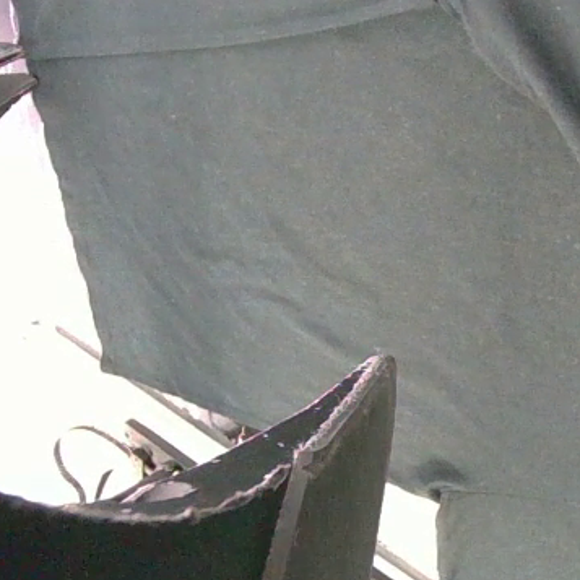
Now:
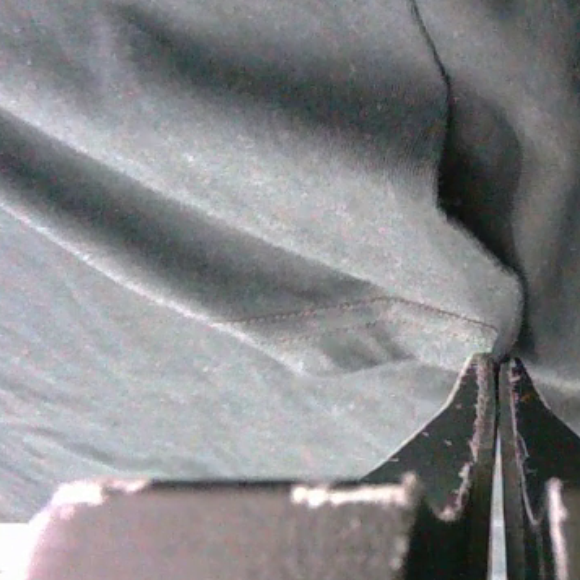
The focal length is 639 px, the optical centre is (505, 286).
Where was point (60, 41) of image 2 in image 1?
out of view
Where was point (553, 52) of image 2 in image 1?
out of view
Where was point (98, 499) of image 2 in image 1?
on the gripper
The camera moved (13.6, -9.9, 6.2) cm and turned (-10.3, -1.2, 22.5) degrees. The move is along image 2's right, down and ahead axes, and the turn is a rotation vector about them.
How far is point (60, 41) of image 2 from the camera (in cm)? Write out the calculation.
Match in image 1: out of view, so can't triangulate
Depth by eye ≈ 15.2 cm
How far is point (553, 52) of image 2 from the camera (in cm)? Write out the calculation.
Match in image 1: out of view, so can't triangulate
Depth by eye ≈ 11.4 cm
